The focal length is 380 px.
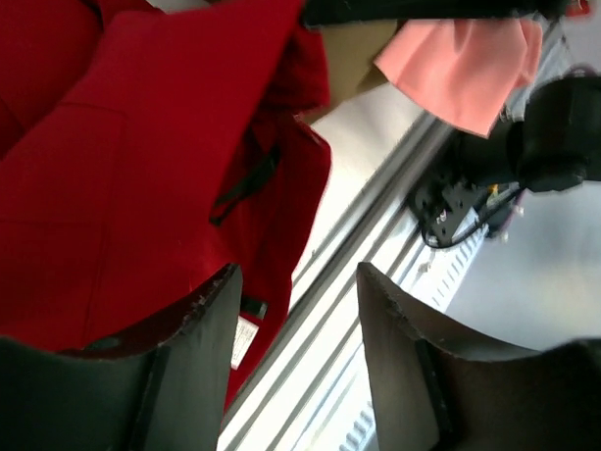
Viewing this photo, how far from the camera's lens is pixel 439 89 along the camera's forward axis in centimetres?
25.1

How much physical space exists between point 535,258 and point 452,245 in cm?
18.4

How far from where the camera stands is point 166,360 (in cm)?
6.8

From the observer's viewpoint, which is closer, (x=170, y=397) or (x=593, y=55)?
(x=170, y=397)

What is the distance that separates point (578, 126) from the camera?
0.971 feet

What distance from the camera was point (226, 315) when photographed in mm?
121

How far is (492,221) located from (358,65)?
30.5 cm

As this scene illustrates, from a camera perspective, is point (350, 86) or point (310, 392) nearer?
point (350, 86)

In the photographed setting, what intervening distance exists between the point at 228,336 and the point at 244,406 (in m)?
0.190

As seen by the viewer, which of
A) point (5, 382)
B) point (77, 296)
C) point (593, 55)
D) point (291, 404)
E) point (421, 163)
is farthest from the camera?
point (593, 55)

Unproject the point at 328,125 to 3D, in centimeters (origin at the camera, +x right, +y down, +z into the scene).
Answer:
(2.5, -8.7, 33.4)

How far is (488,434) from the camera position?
0.052 metres

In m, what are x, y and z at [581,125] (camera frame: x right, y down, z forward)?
(0.221, -0.078, 0.296)

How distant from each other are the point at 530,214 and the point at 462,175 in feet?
0.563

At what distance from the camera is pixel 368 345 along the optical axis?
12.5 cm

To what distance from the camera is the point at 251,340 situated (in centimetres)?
27.8

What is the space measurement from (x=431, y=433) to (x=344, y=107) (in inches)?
12.27

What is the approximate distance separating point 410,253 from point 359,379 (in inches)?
5.13

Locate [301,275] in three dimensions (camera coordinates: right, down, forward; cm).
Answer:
(0.1, 4.1, 31.6)

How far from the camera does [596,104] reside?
29.7cm

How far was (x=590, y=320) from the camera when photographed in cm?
57.2

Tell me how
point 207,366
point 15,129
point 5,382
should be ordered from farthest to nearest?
1. point 15,129
2. point 207,366
3. point 5,382
